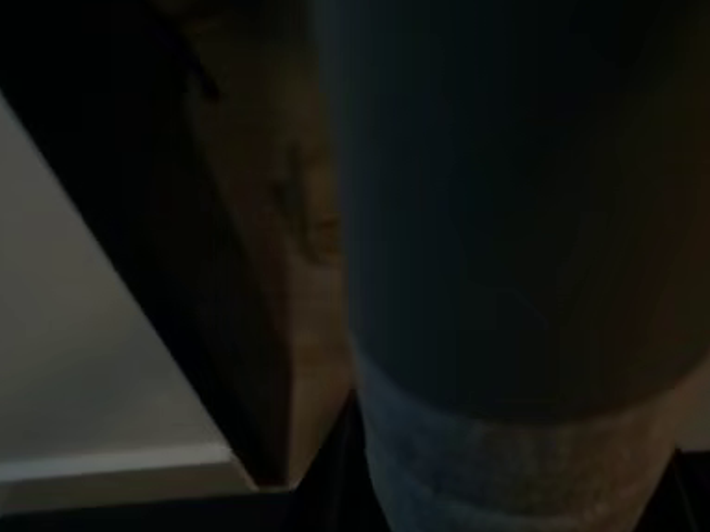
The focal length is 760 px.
**Order the spot at <475, 114> and the spot at <403, 497> by distance to the camera: which is closest?**
the spot at <475, 114>

**I want to know how far the spot at <544, 188> is from the camera. Give it in millimeters. A rough figure will do. Write numbers in words.**
forty-four millimetres

**From where this photo was taken, how far away is the spot at <408, 17>, in millimeters? A rough figure will do. Write numbers in words.**
forty-two millimetres

**Next, the distance between the spot at <573, 436> and the spot at <264, 384>. Give it in millimeters. A rough figure will do. Write numbers in words.**
seven hundred forty millimetres

**How far away does the spot at <605, 132> sit from the point where this was shot, in millimeters? A rough figure will do. Write numbers in words.**
forty-two millimetres

**how far apart the spot at <544, 188> and the spot at <475, 114>
Give it in millimeters. A rough figure will do. Write numbers in words.**
six millimetres

**distance from camera to the spot at <573, 436>, in millimeters? A rough figure will do. Write numbers in words.**
fifty-three millimetres

